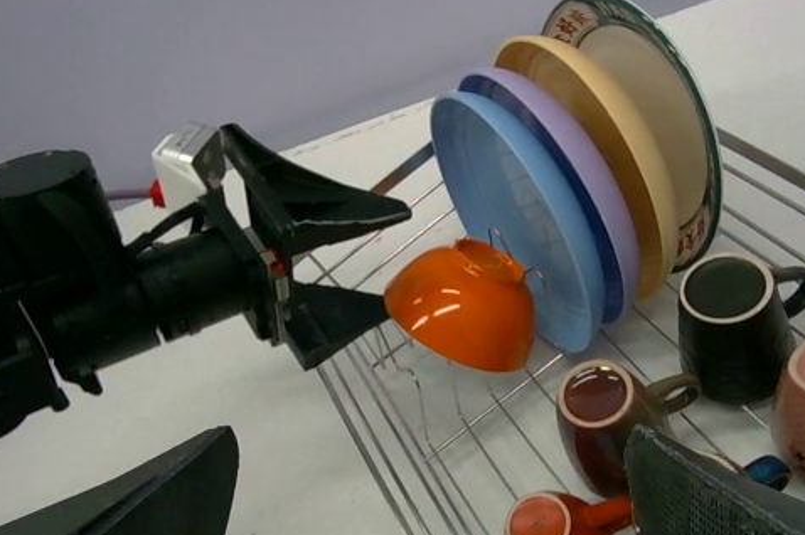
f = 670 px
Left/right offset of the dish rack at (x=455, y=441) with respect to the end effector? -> right: 0.7in
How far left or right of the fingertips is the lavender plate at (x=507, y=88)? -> right: 1.7in
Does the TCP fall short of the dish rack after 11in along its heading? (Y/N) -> N
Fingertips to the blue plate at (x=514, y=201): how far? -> 14.8in
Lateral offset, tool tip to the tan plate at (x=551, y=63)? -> right: 2.9in
